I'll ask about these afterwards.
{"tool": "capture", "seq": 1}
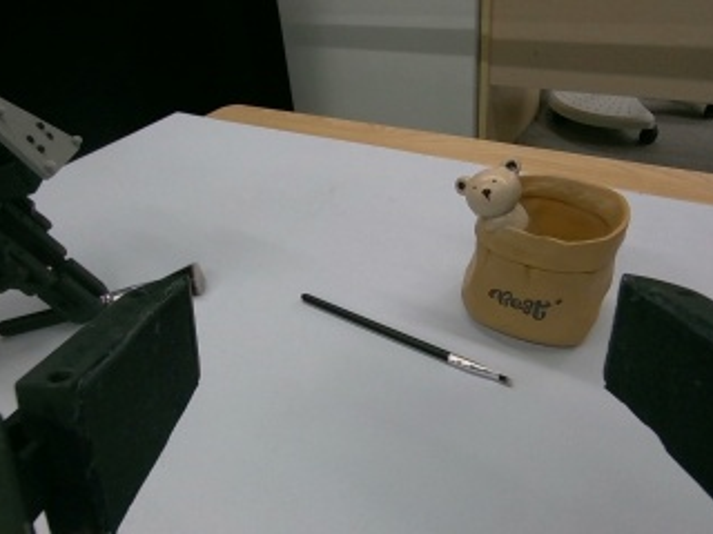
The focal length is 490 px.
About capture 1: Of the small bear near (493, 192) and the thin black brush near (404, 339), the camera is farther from the thin black brush.
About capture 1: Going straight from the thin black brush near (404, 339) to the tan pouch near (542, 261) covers ten centimetres.
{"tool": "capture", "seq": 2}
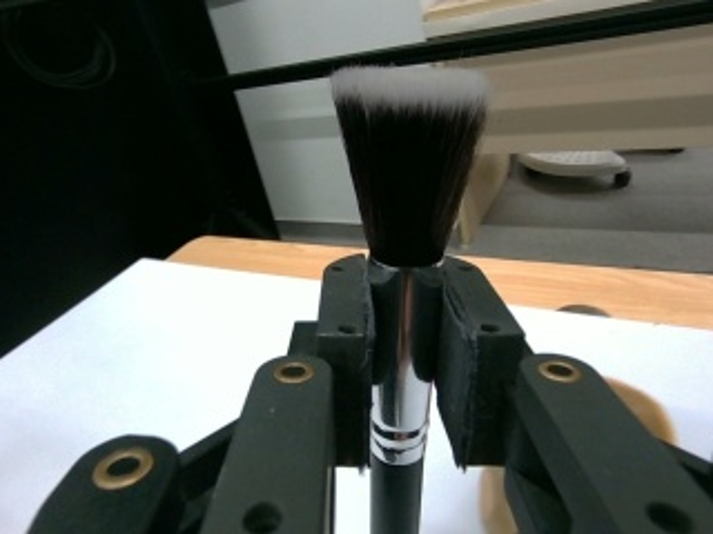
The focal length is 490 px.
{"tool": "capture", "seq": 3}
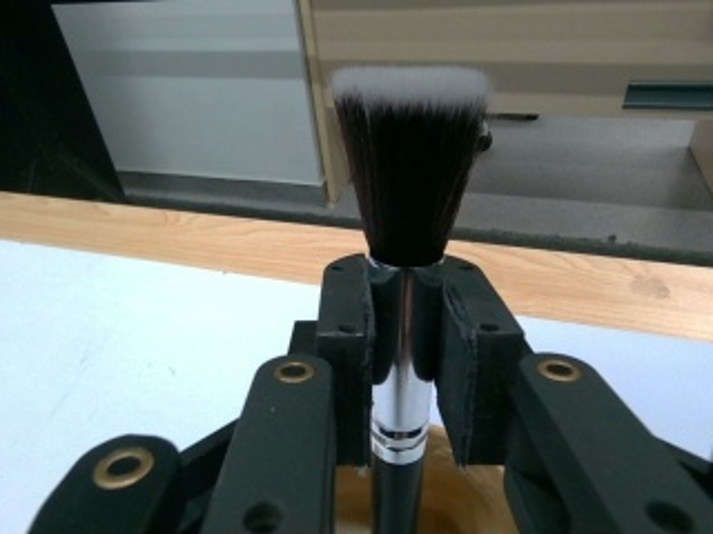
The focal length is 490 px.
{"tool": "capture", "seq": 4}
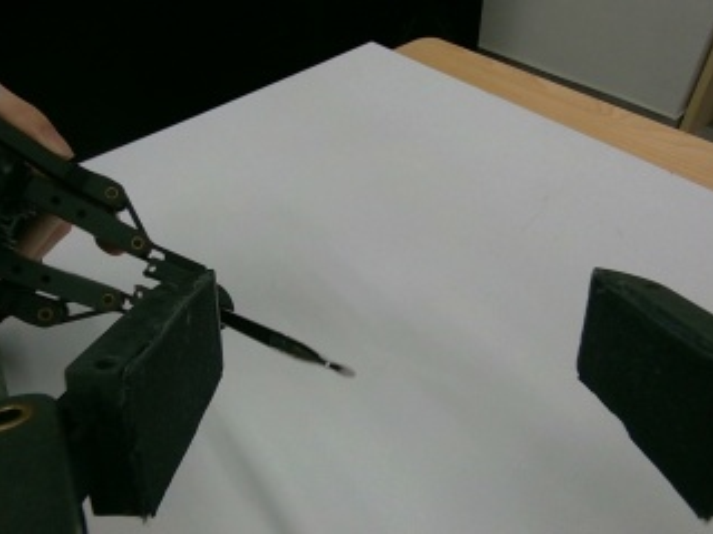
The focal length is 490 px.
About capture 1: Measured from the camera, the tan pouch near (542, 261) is twenty-four centimetres away.
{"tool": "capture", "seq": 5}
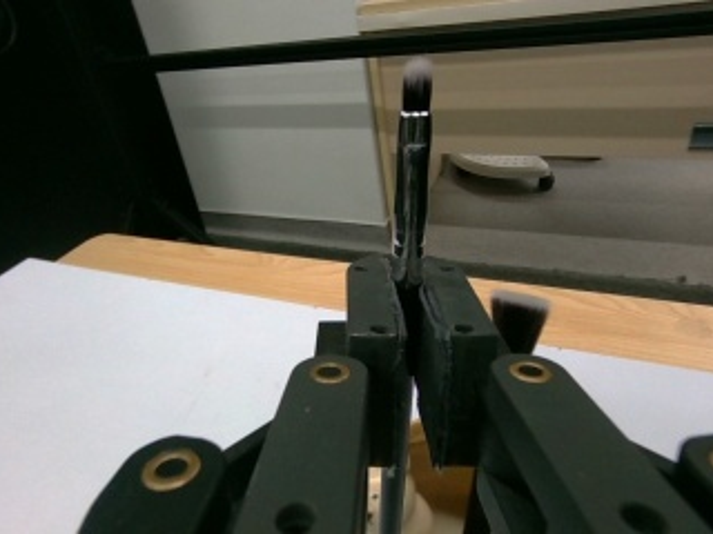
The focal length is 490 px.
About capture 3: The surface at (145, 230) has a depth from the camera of forty-five centimetres.
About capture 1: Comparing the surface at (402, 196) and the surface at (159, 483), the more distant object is the surface at (402, 196).
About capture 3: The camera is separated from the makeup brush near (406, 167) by eight centimetres.
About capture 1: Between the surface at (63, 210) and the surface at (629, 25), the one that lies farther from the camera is the surface at (629, 25).
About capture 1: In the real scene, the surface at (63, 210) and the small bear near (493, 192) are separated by forty-five centimetres, point to point.
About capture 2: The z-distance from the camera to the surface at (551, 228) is one hundred sixty-four centimetres.
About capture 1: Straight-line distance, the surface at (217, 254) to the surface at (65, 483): thirty-five centimetres.
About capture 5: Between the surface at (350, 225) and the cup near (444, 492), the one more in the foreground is the cup near (444, 492).
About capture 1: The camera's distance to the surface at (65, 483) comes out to six centimetres.
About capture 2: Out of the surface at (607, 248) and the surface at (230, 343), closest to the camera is the surface at (230, 343).
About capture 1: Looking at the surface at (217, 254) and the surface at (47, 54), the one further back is the surface at (47, 54).
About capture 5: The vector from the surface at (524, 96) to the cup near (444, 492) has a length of one hundred twenty-two centimetres.
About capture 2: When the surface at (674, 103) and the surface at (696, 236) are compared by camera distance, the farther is the surface at (696, 236).
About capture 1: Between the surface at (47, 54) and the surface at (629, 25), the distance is one hundred forty-seven centimetres.
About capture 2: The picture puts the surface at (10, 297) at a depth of one hundred twenty-four centimetres.
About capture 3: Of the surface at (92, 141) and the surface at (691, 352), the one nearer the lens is the surface at (691, 352).
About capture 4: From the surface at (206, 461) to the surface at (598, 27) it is one hundred sixty-one centimetres.
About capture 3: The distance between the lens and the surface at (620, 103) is one hundred seventeen centimetres.
